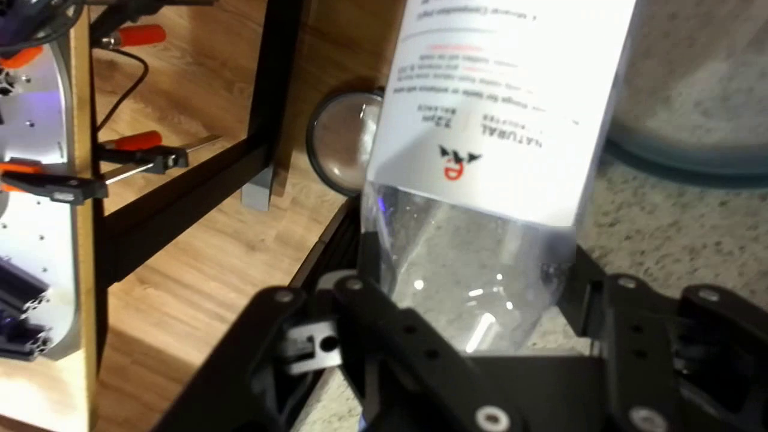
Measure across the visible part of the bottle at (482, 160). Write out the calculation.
Actual size: about 7.0 cm
Endpoints: (375, 136), (590, 186)
Size in pixels = sqrt((590 - 375)^2 + (186 - 136)^2) = 221 px
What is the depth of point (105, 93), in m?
1.27
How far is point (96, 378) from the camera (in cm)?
57.3
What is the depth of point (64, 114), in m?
0.40
